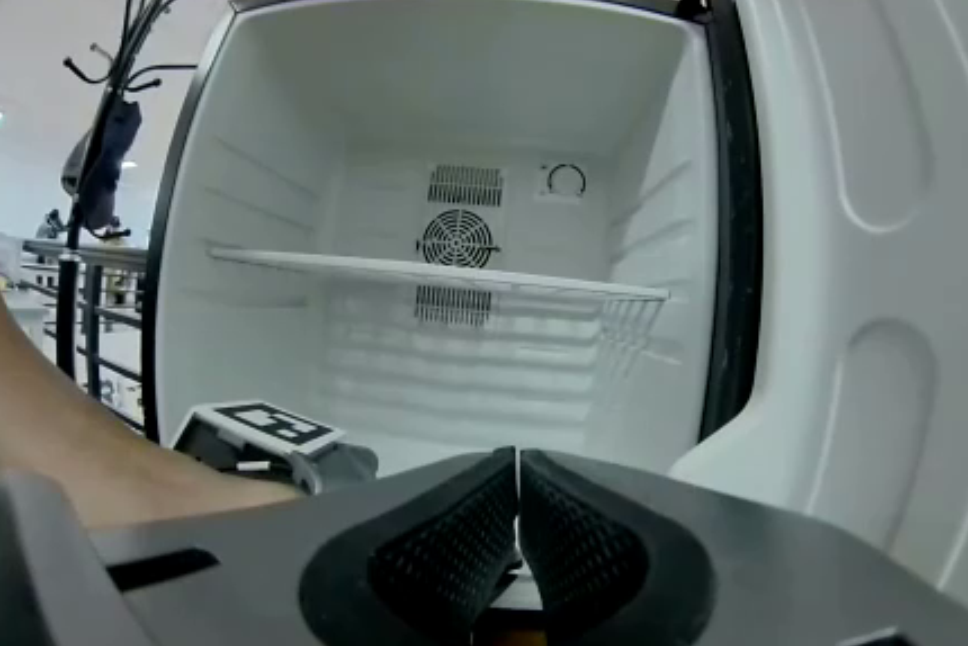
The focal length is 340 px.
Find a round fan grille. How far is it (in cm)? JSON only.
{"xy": [455, 235], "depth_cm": 40.9}
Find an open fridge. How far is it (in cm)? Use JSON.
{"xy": [446, 332], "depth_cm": 39.4}
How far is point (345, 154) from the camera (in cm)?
40.9
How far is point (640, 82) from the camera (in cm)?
26.9
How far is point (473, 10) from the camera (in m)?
0.224
